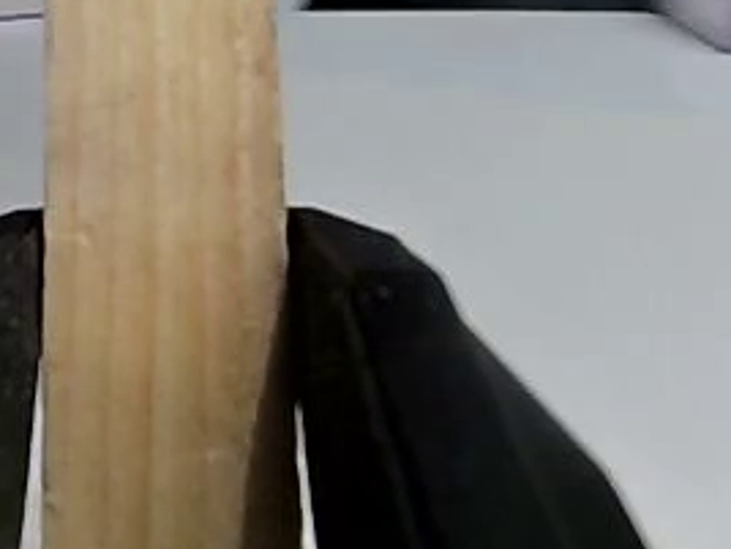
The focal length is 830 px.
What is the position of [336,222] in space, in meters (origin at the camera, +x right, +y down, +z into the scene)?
(-0.003, -0.006, 0.092)

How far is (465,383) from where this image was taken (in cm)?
6.8

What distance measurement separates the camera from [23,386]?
8.3 centimetres

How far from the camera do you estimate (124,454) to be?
8.9cm

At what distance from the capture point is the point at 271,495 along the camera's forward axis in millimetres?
90

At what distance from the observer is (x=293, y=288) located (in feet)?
0.303

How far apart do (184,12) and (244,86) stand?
0.011m

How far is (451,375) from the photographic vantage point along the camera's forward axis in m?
0.068

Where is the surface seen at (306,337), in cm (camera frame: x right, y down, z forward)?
(-0.6, 0.6, 8.8)

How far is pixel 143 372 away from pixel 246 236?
0.74 inches

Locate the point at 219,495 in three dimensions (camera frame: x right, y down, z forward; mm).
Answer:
(-16, 23, 90)

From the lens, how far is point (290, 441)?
0.090 m

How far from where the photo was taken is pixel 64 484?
0.088 metres

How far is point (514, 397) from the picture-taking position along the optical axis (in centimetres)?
6.8
